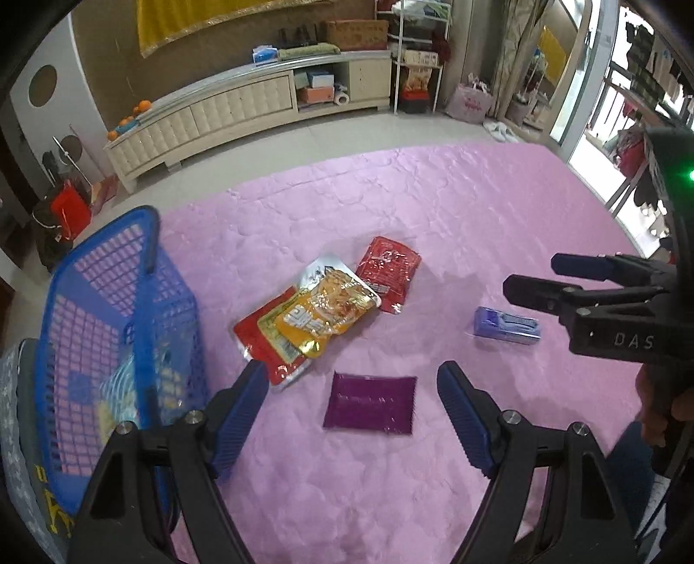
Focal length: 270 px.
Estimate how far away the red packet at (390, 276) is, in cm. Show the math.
Actual size ≈ 6.0 cm
Edge pixels: (358, 263), (410, 284)
Size in the image = sqrt((410 - 358)^2 + (284 - 263)^2) = 56 px
Depth = focal length * actual size / size in the image = 270 * 6.0 / 56 = 28.9 cm
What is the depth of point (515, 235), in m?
0.322
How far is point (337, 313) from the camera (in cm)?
25.4
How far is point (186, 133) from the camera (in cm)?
104.7
